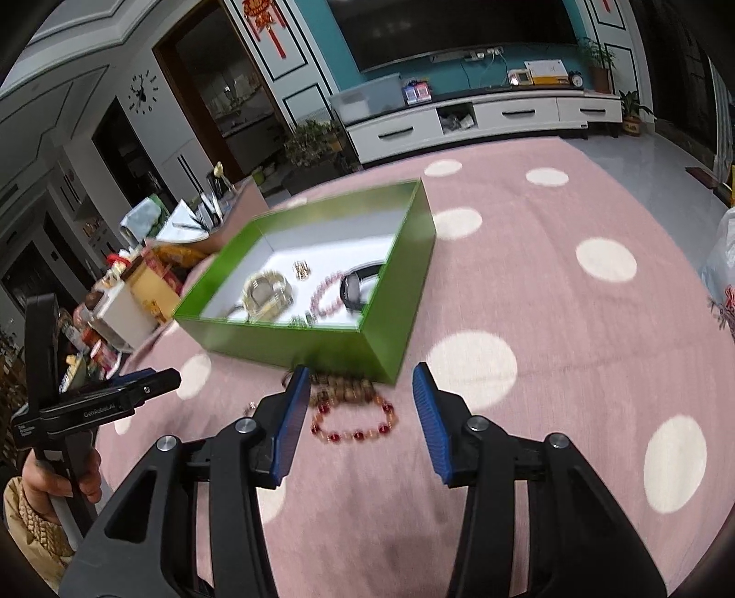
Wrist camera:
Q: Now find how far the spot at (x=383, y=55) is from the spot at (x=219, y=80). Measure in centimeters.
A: approx 304.8 centimeters
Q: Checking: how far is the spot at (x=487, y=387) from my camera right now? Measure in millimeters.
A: It's roughly 180 millimeters from the lens.
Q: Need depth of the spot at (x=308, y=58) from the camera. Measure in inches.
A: I'd estimate 58.0 inches.
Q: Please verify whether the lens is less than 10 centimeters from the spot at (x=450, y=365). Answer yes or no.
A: No.
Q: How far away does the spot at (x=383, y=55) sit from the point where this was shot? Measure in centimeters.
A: It's 139.4 centimeters away.
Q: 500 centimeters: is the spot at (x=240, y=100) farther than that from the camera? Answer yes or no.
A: No.
